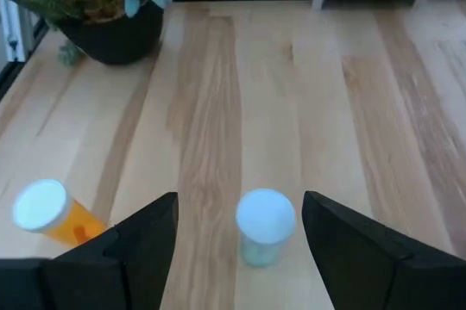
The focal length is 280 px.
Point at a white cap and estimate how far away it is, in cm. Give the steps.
Location: (265, 218)
Endpoints: (236, 216), (294, 216)
Span in the image = 294 - 236 = 58 px
Actual span: about 2.5 cm
Distance = focal length * actual span / span in the image = 280 * 2.5 / 58 = 12.1 cm
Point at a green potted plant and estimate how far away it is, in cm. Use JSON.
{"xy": [111, 28], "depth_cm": 22.7}
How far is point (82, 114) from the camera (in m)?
0.247
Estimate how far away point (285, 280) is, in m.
0.165
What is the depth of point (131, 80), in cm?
26.7
